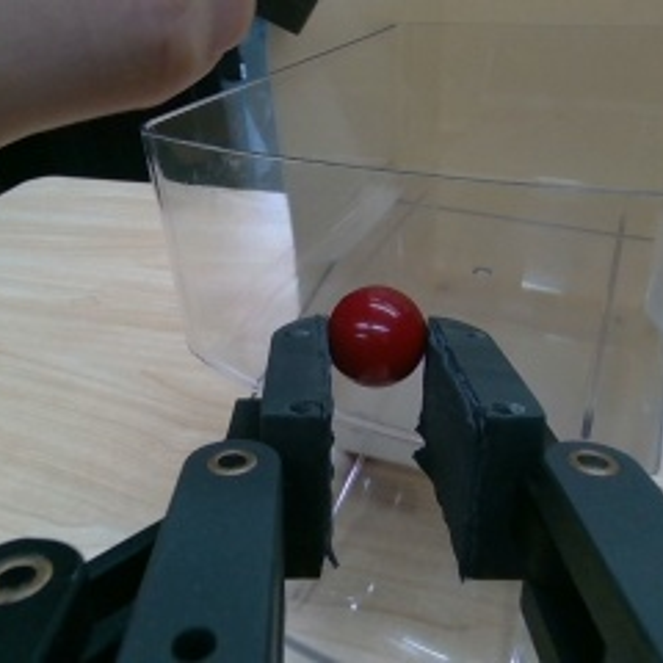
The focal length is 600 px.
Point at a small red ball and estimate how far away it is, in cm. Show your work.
Location: (377, 335)
Edges: (378, 285), (378, 385)
Apparent span = 385 - 285 = 100 px
True span: about 1.8 cm
Distance = focal length * true span / apparent span = 600 * 1.8 / 100 = 10.8 cm
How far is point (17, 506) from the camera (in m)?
0.26
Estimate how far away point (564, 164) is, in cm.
33.5
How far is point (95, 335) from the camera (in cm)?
36.5
